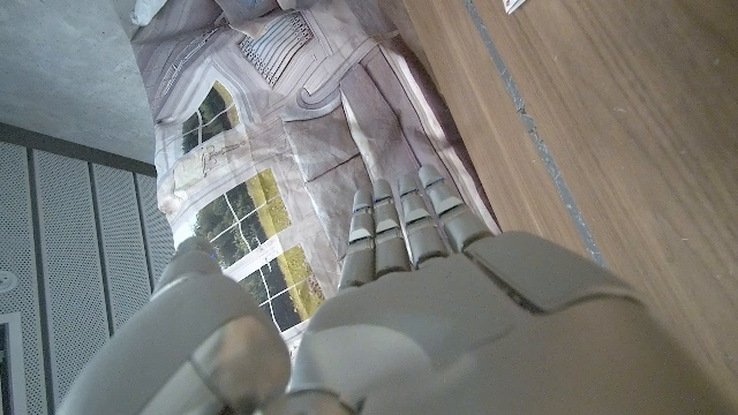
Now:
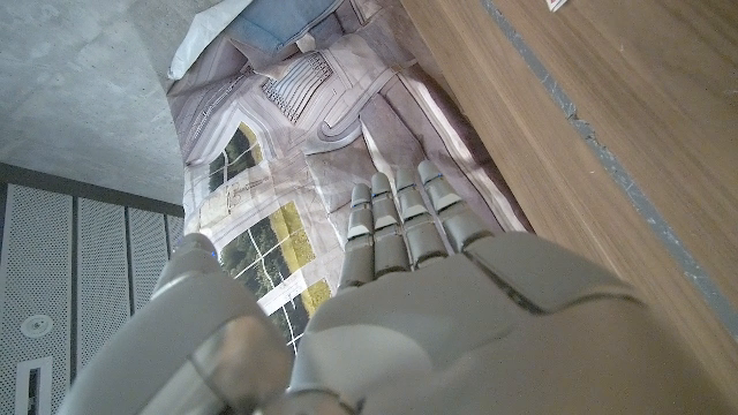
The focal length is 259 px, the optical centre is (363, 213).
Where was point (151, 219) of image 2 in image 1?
[119, 177]
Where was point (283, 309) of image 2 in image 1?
[259, 272]
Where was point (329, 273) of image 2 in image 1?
[304, 240]
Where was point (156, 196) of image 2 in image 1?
[123, 153]
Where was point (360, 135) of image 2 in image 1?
[339, 105]
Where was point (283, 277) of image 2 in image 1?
[259, 241]
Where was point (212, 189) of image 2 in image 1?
[186, 150]
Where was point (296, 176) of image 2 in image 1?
[274, 143]
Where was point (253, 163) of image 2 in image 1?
[229, 126]
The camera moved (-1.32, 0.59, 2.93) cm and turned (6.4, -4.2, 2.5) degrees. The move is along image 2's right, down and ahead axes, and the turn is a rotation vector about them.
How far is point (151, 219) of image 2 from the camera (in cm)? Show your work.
In image 1: (119, 177)
Lens distortion: small
Corrected for the turn = (119, 177) rotated by (-6.4, 4.2, -2.5) degrees = (153, 217)
Parallax in x = 153 - 151 = 2 px, too small to triangulate
Estimated depth ≈ 141.9 cm
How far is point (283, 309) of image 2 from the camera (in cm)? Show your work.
In image 1: (259, 272)
Lens distortion: small, but non-square pixels can throw off triangulation
Estimated depth ≈ 57.3 cm
